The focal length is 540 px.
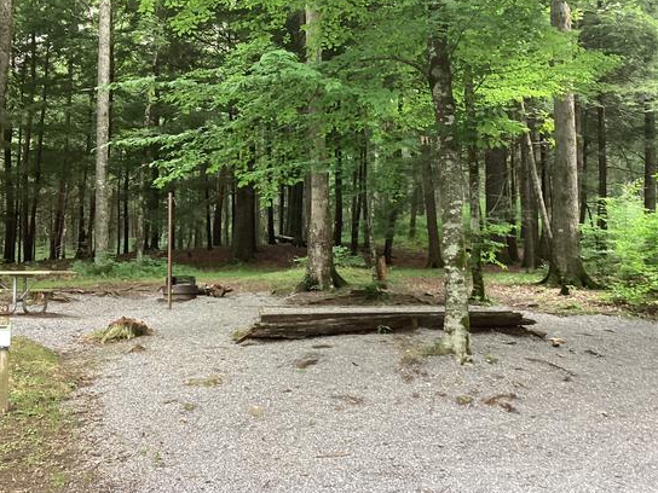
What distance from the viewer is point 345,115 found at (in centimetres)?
691

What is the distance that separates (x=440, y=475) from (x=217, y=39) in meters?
20.2

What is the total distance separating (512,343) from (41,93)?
24.1 meters

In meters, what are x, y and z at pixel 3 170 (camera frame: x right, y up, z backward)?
(-14.51, 3.36, -23.78)

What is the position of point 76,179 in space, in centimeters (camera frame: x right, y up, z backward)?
(-1309, 348, -2784)

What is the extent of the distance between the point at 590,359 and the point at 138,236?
648 inches

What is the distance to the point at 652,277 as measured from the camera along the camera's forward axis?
488 inches

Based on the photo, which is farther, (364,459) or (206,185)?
(206,185)

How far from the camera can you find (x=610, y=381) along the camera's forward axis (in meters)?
6.20

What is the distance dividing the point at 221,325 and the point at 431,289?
6.94 m

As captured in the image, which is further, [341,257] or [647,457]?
[341,257]

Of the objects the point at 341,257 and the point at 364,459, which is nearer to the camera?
the point at 364,459

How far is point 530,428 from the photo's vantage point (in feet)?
15.6

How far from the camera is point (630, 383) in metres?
6.18

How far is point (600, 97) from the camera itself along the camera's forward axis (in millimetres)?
20946

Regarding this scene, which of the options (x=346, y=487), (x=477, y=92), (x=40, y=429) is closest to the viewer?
(x=346, y=487)

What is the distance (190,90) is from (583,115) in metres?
20.3

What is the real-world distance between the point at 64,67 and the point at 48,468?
25075 millimetres

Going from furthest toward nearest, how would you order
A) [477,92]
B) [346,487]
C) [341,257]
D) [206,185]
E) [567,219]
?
1. [206,185]
2. [341,257]
3. [567,219]
4. [477,92]
5. [346,487]

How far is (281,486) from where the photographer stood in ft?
11.9

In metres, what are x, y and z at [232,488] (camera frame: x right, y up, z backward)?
(-0.64, -1.61, -3.60)

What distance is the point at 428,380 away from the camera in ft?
18.8

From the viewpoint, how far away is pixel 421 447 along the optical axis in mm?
4314
